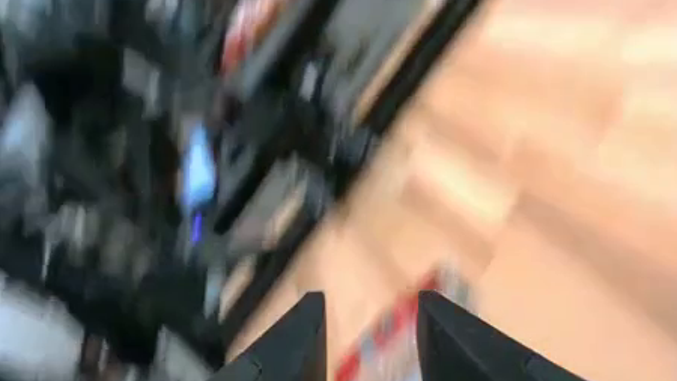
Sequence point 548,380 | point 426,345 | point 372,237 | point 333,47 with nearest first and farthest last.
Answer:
point 548,380, point 426,345, point 372,237, point 333,47

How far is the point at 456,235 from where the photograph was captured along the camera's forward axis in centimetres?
46.5

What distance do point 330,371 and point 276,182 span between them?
490 mm

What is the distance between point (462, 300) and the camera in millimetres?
412

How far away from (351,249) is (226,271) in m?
0.402

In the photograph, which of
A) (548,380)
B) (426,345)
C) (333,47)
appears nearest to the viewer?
(548,380)

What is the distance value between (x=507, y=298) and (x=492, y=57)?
1.032 ft

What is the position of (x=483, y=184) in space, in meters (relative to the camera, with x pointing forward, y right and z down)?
(0.473, 0.139, -0.005)

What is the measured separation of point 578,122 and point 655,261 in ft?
0.503

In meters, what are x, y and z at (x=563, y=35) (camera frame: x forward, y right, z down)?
(0.496, 0.222, -0.152)

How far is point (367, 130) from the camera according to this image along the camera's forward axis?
698mm

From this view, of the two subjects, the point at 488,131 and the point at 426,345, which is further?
the point at 488,131

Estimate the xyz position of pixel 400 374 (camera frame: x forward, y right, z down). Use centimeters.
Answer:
(41.8, 5.5, 16.1)

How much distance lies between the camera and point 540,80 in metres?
0.486

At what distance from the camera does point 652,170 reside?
0.338 m

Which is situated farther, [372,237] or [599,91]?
[372,237]

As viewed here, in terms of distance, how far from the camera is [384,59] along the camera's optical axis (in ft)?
2.788

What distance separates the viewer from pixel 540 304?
13.75 inches

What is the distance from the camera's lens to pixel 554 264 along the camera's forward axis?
14.16 inches

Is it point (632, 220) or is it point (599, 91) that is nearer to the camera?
point (632, 220)

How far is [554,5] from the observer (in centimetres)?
53.5

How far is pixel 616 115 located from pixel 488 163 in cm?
12.3

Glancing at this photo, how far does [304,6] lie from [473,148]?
1.723ft
